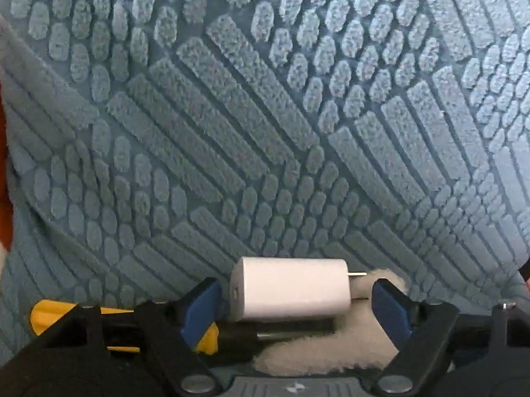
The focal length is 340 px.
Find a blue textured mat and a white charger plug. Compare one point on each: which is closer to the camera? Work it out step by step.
Blue textured mat: pixel (254, 105), depth ≈ 11.2 cm
White charger plug: pixel (292, 291), depth ≈ 13.9 cm
Comparison: 11.2 < 13.9
Answer: blue textured mat
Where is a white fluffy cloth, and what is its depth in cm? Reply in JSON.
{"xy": [325, 349], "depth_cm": 14.7}
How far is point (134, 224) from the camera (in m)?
0.13
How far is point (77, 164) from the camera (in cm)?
10.5
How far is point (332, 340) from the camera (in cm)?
15.0
